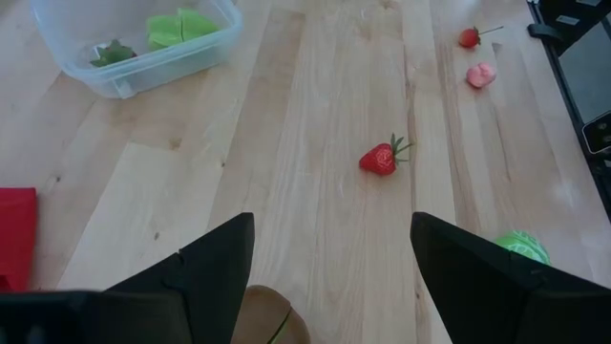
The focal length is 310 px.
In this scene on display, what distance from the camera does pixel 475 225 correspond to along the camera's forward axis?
308 millimetres

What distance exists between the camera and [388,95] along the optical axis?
0.375m

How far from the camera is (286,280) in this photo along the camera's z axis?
255mm

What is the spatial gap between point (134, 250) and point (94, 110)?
6.00 inches

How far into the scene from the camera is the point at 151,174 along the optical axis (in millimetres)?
279

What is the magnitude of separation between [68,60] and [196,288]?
29.5 centimetres

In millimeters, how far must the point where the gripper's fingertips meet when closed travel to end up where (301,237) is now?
169

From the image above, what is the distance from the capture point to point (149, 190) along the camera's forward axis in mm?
272

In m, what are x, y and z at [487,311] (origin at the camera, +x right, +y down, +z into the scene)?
(0.041, 0.031, 0.069)

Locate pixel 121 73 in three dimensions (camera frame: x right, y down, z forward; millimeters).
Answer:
(-165, -90, 271)

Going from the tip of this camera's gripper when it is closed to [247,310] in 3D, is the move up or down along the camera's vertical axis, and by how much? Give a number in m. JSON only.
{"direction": "down", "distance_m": 0.070}

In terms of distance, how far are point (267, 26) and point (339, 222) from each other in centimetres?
27.4

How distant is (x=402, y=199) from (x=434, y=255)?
0.741ft

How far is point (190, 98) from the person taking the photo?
325mm

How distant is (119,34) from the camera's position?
0.348 meters

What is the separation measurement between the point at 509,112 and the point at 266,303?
383mm

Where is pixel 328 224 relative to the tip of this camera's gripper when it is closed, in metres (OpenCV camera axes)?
(0.009, 0.026, 0.174)

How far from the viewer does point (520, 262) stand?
0.068m

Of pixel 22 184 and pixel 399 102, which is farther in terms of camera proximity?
pixel 399 102

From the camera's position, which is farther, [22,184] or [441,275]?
[22,184]

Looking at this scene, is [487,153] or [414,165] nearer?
[414,165]

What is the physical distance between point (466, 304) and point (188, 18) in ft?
1.200

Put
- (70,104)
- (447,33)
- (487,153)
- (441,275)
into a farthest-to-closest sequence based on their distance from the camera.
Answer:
(447,33)
(487,153)
(70,104)
(441,275)

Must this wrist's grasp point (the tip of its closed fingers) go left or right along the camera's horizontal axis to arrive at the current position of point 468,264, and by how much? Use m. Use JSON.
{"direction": "right", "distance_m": 0.029}

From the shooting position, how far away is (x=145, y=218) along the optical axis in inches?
10.24

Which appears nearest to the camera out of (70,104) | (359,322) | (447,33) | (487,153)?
(359,322)

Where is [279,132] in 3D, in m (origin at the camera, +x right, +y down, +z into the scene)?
(-0.030, -0.045, 0.323)
